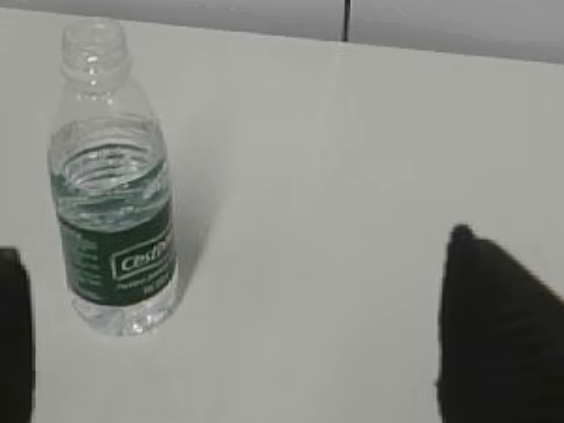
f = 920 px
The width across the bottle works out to 6 cm.
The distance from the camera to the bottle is 44 cm.
